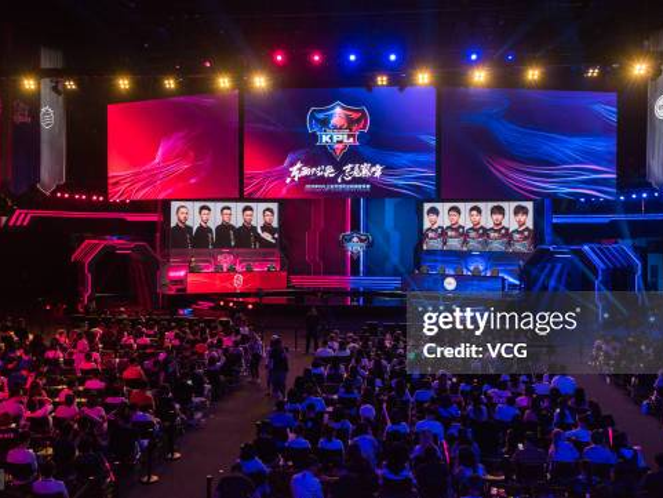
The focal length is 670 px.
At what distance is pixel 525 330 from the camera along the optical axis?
18005mm

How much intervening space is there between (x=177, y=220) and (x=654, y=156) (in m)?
19.6

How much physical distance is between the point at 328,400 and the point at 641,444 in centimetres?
532

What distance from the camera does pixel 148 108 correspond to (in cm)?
2771

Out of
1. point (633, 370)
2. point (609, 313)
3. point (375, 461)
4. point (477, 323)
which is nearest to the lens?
point (375, 461)

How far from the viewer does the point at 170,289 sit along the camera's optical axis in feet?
90.3

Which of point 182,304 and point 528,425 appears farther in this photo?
point 182,304

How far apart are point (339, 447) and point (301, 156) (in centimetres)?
1890

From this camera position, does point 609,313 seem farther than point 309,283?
No

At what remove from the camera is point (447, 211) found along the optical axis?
28099mm

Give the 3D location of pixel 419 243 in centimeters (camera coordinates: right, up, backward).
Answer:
(373, 23, -2846)

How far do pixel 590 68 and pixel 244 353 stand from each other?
50.2ft

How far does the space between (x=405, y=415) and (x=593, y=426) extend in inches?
94.5

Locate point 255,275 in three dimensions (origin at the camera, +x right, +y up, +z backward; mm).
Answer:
(-3174, -1097, -28153)

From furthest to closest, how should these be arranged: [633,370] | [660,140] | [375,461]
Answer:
[660,140]
[633,370]
[375,461]

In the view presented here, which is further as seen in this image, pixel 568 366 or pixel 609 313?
pixel 609 313

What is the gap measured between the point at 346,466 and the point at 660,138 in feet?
77.0

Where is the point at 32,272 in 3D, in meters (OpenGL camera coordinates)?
(-11.38, -0.89, -25.57)

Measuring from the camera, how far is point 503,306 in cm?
2238

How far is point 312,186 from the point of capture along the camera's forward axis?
85.4 feet

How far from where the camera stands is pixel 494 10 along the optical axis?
75.8 ft

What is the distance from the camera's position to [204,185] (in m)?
27.1

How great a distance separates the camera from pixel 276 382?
13.7 m
